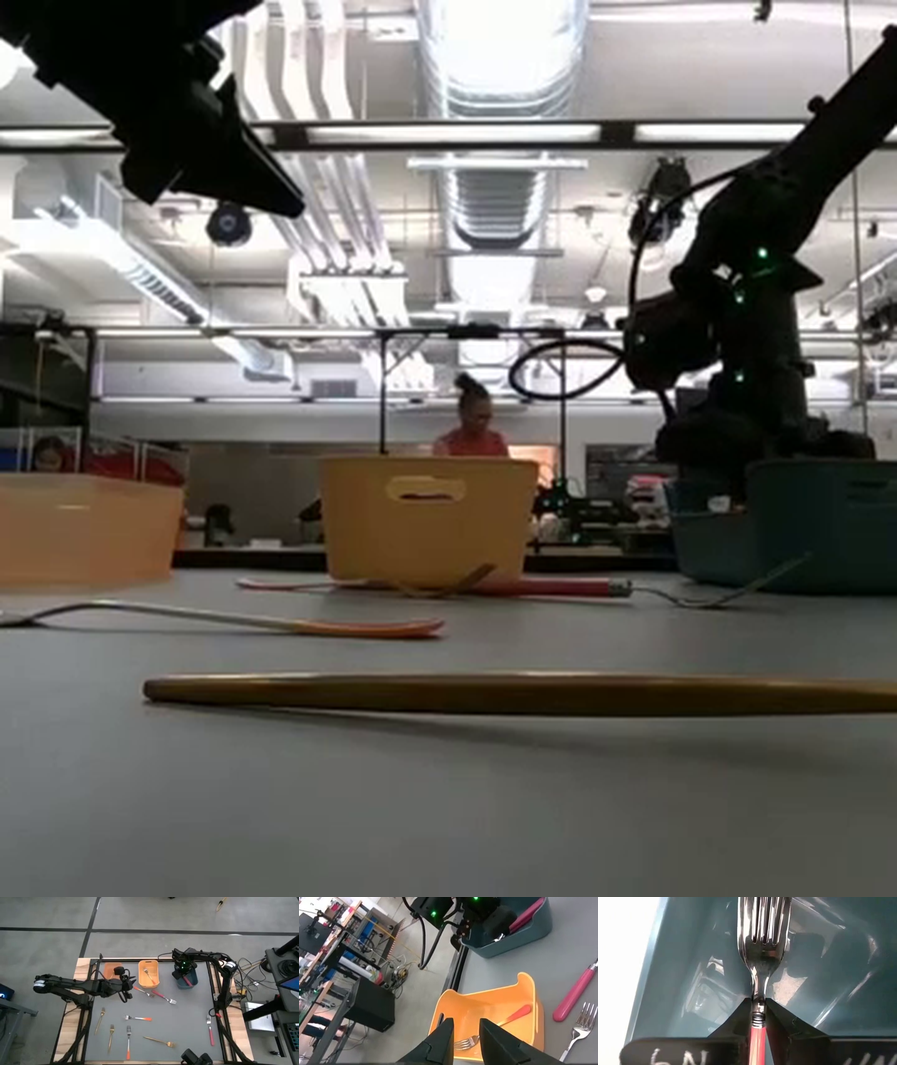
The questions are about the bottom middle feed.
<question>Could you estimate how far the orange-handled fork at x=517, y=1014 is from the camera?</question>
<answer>33.8 centimeters</answer>
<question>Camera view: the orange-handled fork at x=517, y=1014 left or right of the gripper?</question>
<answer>right</answer>
